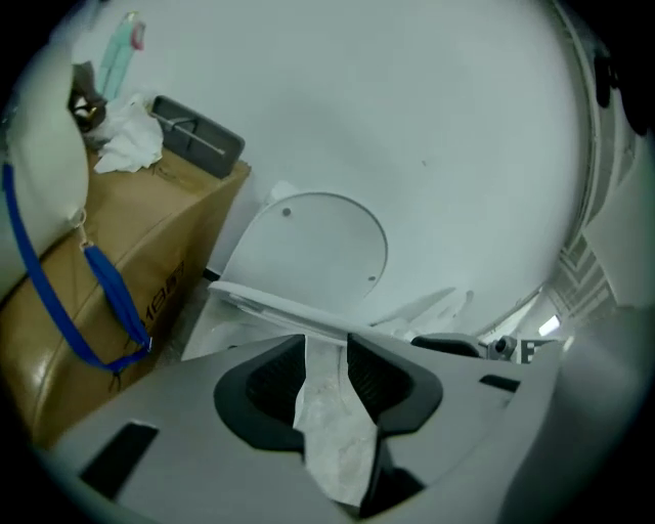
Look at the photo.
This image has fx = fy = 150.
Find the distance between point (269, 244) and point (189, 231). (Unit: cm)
18.4 cm

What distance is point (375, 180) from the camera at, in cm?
46.5 cm

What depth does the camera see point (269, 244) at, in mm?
329 mm

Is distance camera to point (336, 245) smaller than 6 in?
No

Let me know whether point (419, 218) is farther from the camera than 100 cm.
No

